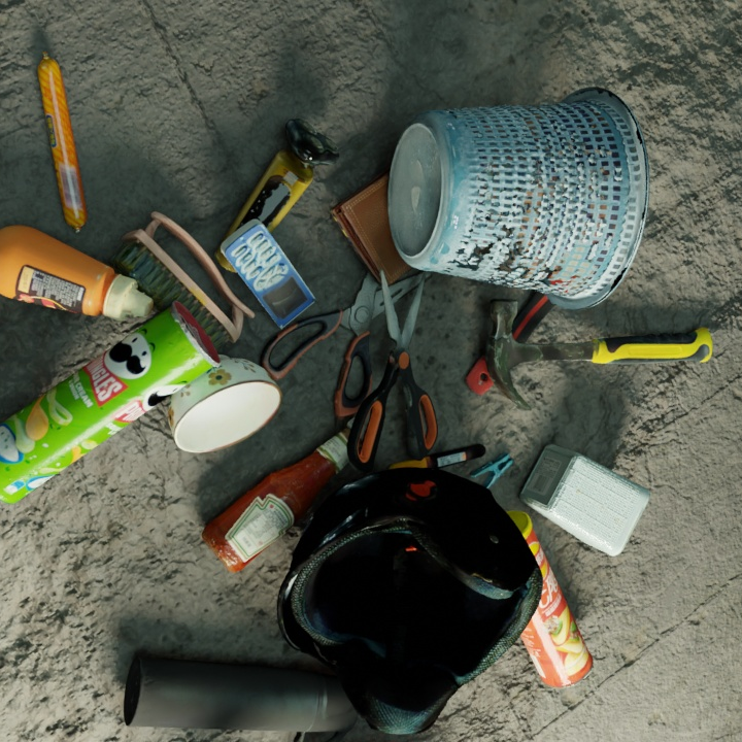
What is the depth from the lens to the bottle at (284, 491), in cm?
99.1
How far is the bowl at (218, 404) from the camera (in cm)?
93.6
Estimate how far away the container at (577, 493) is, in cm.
111.8
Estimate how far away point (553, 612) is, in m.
1.084
